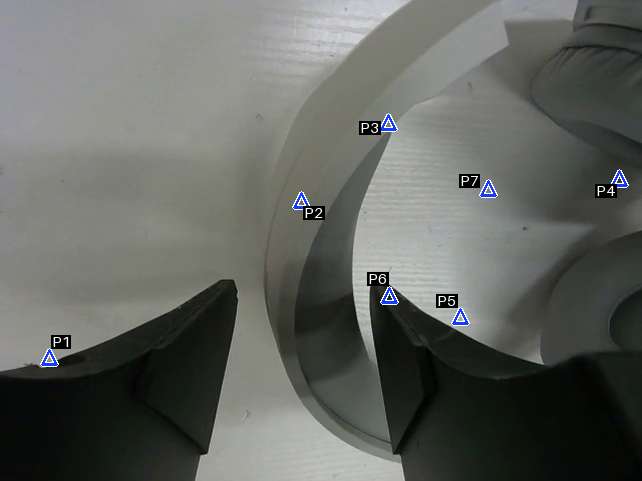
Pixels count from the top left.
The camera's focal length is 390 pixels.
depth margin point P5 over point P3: 10.2 cm
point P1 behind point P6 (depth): 4.4 cm
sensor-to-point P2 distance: 11.1 cm
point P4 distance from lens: 19.0 cm
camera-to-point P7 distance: 18.0 cm
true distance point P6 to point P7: 8.9 cm
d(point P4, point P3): 16.0 cm
